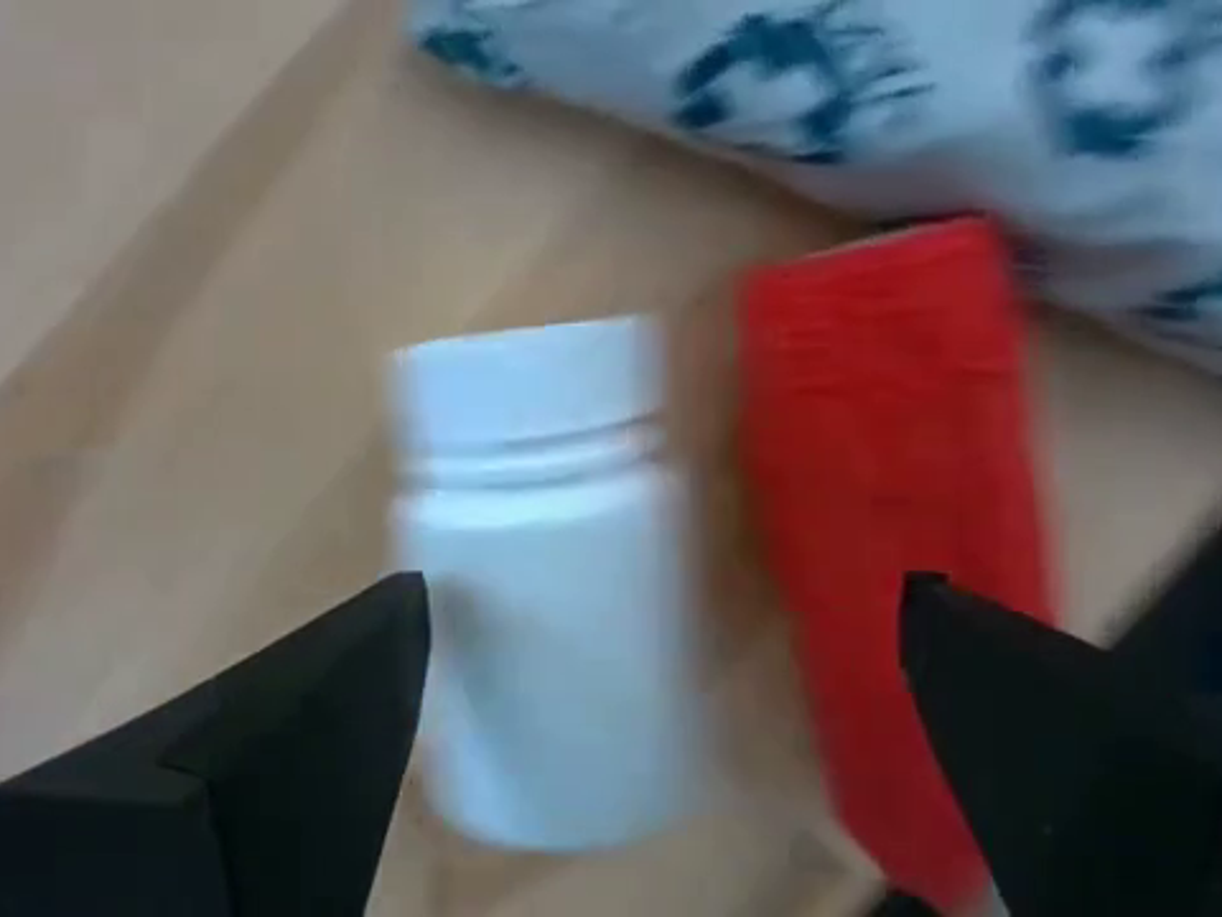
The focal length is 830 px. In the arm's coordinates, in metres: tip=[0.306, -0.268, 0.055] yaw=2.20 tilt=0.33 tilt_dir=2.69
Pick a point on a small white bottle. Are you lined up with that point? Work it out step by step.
Small white bottle: at (533, 612)
Going straight down, the gripper lands at: (625, 571)
Offset right in the picture ≈ -0.015 m
Offset up in the picture ≈ -0.005 m
Picture right, in the arm's axes = (cos(yaw), sin(yaw)) = (cos(2.20), sin(2.20)) = (-0.589, 0.808)
Picture up, in the arm's axes = (-sin(yaw), cos(yaw)) = (-0.808, -0.589)
Move = offset right × picture right + offset up × picture up = -0.015 × (-0.589, 0.808) + (-0.005) × (-0.808, -0.589) = (0.013, -0.009) m
Goal = tip + move = (0.306, -0.268) + (0.013, -0.009) = (0.319, -0.277) m
Length of the move = √(0.013² + (-0.009)²) = 0.016 m
Lined up (within 0.02 m)? 0.016 < 0.02, so yes
